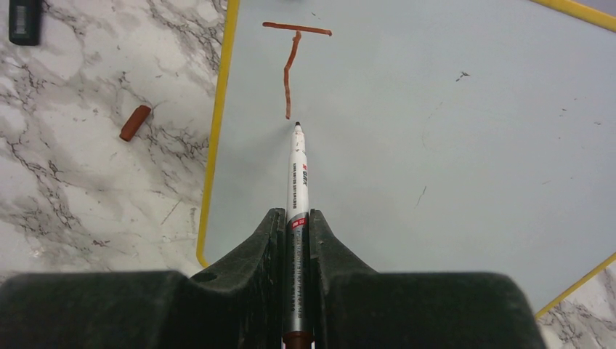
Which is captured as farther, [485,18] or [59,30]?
[59,30]

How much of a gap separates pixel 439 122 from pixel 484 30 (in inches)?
2.23

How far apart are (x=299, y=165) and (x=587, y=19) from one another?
17.2 centimetres

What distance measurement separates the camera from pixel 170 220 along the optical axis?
31.4 cm

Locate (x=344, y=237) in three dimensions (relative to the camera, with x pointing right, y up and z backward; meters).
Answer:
(0.029, -0.050, -0.262)

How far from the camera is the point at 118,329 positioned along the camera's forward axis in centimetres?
3.1

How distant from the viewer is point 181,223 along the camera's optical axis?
1.036 ft

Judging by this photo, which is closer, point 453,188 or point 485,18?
point 485,18

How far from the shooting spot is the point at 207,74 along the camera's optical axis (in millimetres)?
370

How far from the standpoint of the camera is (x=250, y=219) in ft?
0.829

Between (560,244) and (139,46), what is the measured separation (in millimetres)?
467

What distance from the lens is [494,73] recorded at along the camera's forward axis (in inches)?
7.27

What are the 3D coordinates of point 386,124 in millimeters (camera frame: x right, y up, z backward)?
(50, 34, -205)

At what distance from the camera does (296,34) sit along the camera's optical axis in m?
0.176

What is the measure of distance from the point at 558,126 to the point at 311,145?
16.1 centimetres

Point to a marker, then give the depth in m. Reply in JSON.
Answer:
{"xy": [298, 171], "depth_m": 0.156}

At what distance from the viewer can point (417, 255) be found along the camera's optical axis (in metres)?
0.272

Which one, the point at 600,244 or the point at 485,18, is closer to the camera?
the point at 485,18
